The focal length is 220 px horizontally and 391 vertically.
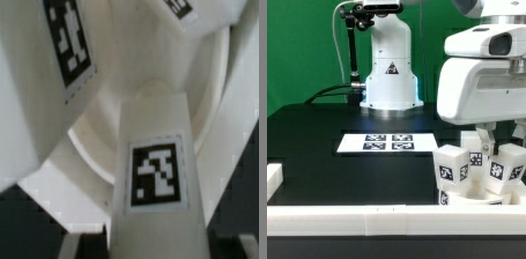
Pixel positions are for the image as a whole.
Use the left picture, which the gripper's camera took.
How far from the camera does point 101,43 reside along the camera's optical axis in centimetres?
12.1

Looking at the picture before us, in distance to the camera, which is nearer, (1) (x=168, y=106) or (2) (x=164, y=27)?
(1) (x=168, y=106)

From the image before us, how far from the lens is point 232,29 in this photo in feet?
0.451

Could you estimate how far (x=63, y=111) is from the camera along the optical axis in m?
0.089

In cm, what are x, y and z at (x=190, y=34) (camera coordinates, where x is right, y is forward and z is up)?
(2.8, 10.2, 2.5)

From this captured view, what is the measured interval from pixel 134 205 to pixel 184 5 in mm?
45

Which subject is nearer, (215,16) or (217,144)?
(215,16)

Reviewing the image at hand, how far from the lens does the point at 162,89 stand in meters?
0.146

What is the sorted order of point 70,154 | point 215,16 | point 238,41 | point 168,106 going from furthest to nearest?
point 70,154 → point 238,41 → point 168,106 → point 215,16

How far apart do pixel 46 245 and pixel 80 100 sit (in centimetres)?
12.6

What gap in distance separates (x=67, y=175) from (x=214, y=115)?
0.093 metres

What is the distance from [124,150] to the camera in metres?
0.088

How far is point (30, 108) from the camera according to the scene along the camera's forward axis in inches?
2.96

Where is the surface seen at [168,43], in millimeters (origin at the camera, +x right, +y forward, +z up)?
(25, 143, 31)

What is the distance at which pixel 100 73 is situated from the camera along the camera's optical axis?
0.377 feet

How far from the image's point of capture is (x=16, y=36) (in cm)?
7.3

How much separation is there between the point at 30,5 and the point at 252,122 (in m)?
0.115
